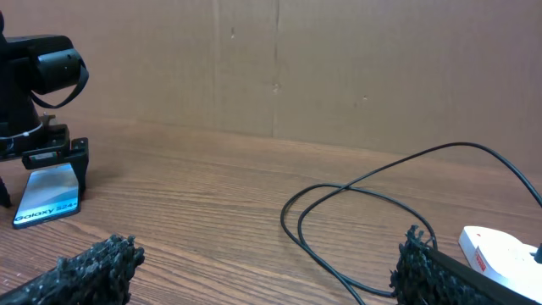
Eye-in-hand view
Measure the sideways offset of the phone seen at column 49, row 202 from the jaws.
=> Best guess: 32.2cm to the left.
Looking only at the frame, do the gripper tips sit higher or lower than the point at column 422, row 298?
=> The gripper tips are higher in the frame.
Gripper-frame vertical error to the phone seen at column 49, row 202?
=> You'd move 16.1cm down.
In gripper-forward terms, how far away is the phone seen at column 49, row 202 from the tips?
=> 25.7cm.
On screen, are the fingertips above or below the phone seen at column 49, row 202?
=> The fingertips appear below the phone seen at column 49, row 202 in the image.
